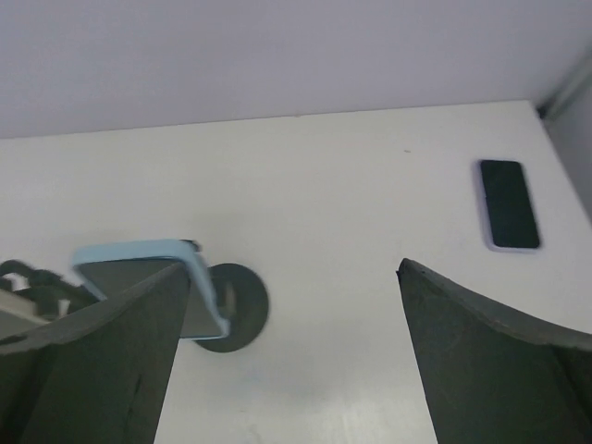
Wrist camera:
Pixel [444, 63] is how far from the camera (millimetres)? Pixel [444, 63] sits about 534 mm away.
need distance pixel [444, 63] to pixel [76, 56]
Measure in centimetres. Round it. About 52 cm apart.
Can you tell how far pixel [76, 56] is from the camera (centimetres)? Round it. It's roughly 47 cm from the lens.
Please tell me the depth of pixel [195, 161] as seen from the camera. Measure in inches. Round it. 22 in from the camera.
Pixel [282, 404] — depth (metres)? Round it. Its depth is about 0.42 m.
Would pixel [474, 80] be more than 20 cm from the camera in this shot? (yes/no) Yes.
